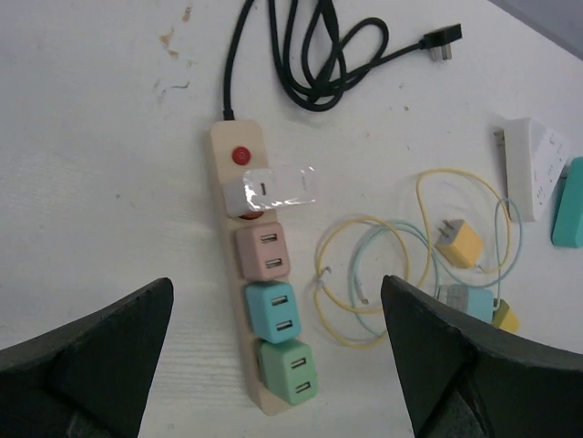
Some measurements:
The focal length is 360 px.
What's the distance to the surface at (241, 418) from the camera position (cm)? approx. 30.9 centimetres
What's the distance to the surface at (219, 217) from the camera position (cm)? approx. 30.4 centimetres
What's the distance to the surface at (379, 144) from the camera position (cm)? approx. 39.5 centimetres
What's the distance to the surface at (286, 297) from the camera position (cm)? approx. 25.5 centimetres
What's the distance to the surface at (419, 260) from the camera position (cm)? approx. 40.8 centimetres
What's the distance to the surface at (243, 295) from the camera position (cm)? approx. 28.9 centimetres
